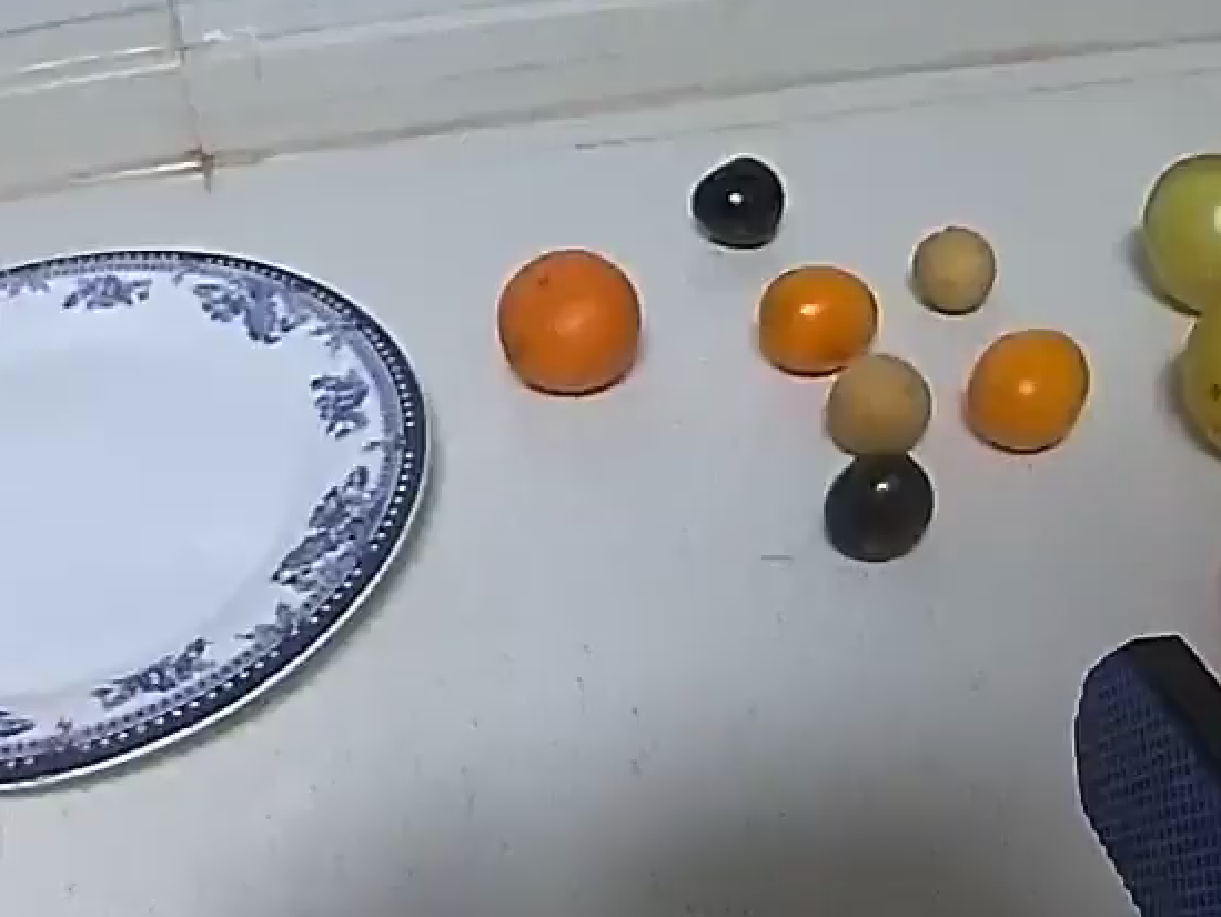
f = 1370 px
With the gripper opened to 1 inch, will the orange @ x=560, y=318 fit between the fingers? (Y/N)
N.

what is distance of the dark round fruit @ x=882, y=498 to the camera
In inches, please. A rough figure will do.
It's roughly 12 inches from the lens.

